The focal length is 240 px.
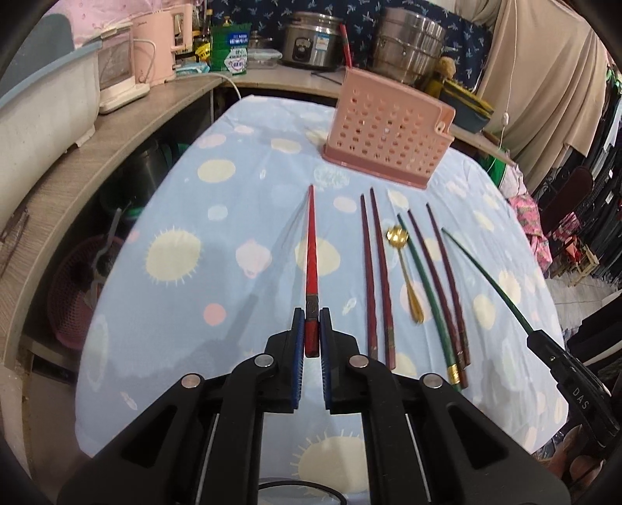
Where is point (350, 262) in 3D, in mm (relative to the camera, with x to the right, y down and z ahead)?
(40, 10, 244)

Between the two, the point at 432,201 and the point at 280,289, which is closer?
the point at 280,289

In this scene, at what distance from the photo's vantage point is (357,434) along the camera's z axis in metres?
0.146

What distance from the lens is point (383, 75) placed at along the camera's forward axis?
695 mm

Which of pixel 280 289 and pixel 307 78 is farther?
pixel 307 78

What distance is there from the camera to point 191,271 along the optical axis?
20.2 centimetres

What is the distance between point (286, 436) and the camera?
5.44 inches

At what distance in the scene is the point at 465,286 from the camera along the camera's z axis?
25.4 cm

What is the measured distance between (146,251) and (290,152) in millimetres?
246

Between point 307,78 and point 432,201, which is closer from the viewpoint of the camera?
point 432,201

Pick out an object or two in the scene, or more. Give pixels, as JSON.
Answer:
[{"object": "bright red chopstick", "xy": [311, 248]}, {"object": "curved wooden counter", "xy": [70, 186]}]

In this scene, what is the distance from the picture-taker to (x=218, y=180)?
27.9 centimetres

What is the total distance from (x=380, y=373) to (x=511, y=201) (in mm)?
1130

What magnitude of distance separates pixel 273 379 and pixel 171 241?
20.2 centimetres

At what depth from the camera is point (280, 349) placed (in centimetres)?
8.9

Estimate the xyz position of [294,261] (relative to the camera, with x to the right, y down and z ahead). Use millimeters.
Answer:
(-17, 9, 231)

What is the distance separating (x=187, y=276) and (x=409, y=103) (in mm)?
334

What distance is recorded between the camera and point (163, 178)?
54.3cm
